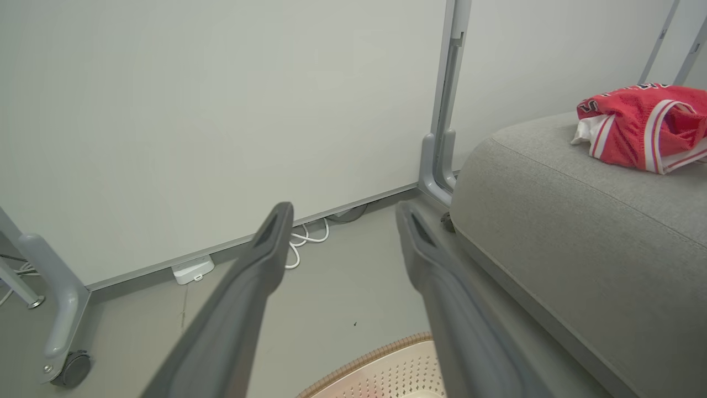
Operator: Depth-wise, which is further back, the surface at [173, 57] or the surface at [345, 240]?
Robot: The surface at [345, 240].
Operator: Depth reading at the surface at [237, 71] (inches)?
Robot: 20 inches.
Operator: Find which of the surface at [337, 256] and the surface at [189, 16] lies farther from the camera.
Robot: The surface at [337, 256].
